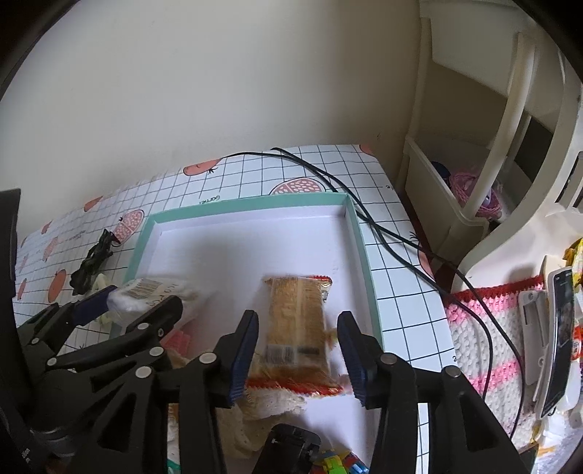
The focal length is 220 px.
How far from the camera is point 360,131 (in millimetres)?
338

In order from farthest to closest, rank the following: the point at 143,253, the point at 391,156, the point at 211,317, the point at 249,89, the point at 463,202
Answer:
the point at 391,156, the point at 249,89, the point at 463,202, the point at 143,253, the point at 211,317

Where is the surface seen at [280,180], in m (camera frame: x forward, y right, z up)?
(0.280, -0.021, 0.099)

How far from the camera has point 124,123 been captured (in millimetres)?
265

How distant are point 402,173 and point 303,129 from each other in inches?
8.20

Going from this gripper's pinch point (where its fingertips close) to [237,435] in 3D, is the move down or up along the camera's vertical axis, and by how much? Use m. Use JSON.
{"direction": "down", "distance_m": 0.070}

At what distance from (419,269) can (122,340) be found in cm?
23.7

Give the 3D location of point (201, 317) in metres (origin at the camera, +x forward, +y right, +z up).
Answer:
(0.182, -0.084, -0.053)

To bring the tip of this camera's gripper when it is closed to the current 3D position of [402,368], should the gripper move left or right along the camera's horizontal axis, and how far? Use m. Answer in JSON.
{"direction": "right", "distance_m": 0.038}

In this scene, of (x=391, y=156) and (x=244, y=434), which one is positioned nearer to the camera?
(x=244, y=434)

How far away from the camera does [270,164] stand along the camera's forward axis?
0.990 feet

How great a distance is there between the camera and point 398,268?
19.7cm

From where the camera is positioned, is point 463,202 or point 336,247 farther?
point 463,202

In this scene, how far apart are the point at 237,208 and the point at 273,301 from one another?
11.7cm

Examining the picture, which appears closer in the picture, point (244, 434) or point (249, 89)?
point (244, 434)

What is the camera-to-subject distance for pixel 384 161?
0.385 metres

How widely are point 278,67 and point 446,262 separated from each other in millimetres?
337

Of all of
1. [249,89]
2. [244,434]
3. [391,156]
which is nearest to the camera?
[244,434]

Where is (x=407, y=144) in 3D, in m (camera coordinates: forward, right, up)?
(0.329, 0.201, 0.201)

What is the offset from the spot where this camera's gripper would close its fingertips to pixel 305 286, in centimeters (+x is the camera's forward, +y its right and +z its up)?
(3.8, 0.6, 1.5)

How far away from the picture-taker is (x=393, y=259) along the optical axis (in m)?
0.203

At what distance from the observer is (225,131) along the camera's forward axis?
0.327m

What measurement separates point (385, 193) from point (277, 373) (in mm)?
233

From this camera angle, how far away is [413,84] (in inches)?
9.84

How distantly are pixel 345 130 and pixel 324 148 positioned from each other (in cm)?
7.1

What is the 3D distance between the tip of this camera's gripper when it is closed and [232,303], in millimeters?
82

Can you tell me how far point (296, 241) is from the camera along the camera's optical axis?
0.220m
